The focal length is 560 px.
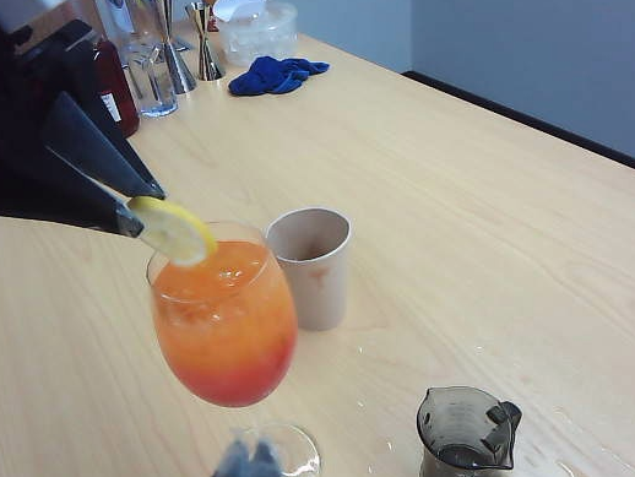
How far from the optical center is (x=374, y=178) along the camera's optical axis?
70.2 cm

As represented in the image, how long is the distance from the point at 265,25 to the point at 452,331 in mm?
761

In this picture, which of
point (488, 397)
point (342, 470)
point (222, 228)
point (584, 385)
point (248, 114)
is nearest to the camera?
point (222, 228)

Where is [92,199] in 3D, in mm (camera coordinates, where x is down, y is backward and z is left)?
(-18, -261, 106)

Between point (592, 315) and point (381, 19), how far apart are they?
2144 millimetres

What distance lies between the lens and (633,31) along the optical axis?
1.640 m

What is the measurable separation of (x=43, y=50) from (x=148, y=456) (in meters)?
0.306

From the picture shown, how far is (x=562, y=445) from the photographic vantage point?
400 millimetres

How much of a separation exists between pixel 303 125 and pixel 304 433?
1.714ft

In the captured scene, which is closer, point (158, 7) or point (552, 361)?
point (552, 361)

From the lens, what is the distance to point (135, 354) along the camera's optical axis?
510 mm

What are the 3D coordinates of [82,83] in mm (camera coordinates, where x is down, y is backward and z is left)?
(-75, -267, 113)

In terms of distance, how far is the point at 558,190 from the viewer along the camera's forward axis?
2.096ft

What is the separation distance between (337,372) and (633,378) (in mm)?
228

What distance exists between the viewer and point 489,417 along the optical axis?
0.372m

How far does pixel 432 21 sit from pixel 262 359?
2.330 m

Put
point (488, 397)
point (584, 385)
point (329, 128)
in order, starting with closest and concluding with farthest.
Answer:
point (488, 397), point (584, 385), point (329, 128)

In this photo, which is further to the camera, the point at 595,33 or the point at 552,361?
the point at 595,33

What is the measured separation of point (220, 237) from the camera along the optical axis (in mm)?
314

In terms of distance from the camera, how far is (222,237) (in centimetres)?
31.4

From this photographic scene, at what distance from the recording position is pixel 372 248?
594 mm

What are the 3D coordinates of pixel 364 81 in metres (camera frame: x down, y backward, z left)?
(-0.265, -0.944, -0.080)
